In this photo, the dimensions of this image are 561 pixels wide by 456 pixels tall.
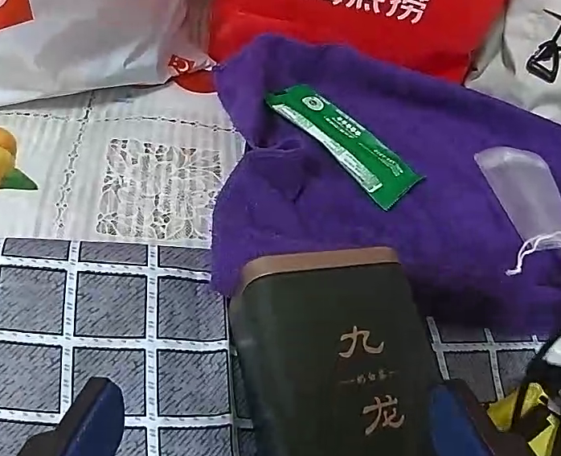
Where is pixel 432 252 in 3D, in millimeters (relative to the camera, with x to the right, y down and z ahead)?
(100, 16, 315)

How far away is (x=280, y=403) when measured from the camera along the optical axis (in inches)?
7.40

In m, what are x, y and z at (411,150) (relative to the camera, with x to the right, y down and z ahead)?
(0.104, -0.062, 0.381)

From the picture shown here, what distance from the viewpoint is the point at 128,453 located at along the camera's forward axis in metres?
0.208

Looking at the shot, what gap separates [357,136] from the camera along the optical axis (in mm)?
368

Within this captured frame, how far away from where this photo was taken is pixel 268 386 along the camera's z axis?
0.643 feet

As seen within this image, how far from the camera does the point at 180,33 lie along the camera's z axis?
380 mm

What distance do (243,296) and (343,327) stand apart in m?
0.046

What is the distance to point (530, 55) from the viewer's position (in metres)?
0.398

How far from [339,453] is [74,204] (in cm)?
21.4

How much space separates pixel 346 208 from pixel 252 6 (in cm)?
18.1

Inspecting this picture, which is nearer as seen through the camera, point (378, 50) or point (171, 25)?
point (171, 25)

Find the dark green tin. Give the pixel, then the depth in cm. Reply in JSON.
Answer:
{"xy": [333, 382], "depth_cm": 19.2}

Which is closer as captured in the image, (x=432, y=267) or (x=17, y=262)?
(x=17, y=262)

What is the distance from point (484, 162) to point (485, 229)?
0.077 m

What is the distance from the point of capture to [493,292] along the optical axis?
0.904 feet

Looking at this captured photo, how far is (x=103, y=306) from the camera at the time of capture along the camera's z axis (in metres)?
0.241

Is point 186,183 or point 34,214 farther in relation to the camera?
point 186,183
